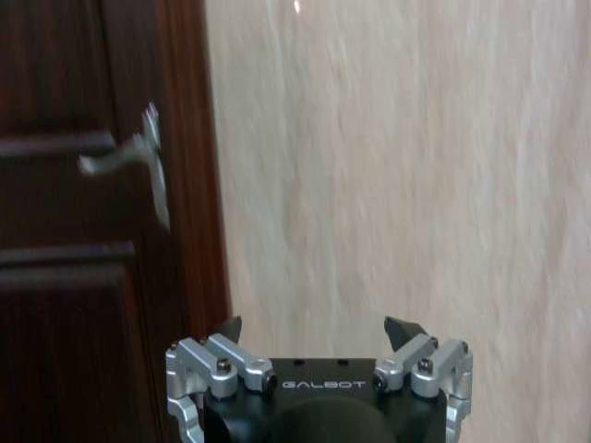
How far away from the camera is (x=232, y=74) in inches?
13.93

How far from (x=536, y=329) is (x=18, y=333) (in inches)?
32.53

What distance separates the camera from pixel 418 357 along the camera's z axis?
0.457 ft

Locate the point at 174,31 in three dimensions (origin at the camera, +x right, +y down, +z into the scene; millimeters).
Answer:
(-136, -156, 329)

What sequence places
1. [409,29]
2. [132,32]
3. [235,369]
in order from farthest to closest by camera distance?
1. [132,32]
2. [409,29]
3. [235,369]

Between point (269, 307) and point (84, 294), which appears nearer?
point (269, 307)

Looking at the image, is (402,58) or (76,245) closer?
(402,58)

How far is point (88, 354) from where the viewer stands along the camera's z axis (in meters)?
0.534

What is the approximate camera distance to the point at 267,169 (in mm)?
371

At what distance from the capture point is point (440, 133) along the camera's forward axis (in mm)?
357

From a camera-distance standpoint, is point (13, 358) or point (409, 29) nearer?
point (409, 29)

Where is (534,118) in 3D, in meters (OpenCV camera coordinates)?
(0.275, -0.090, 0.350)

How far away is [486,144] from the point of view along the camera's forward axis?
1.171ft

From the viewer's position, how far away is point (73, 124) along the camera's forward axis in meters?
0.464

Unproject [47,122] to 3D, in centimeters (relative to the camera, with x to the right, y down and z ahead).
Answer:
(-39.1, -11.5, 46.6)

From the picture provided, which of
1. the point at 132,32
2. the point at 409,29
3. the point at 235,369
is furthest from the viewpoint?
the point at 132,32

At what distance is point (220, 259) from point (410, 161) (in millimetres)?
248

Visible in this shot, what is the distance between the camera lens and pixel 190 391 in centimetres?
14.2

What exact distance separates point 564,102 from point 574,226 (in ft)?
0.379

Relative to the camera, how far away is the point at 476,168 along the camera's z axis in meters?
0.362

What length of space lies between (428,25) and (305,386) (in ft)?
1.099

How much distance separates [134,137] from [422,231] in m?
0.430

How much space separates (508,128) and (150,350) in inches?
23.30
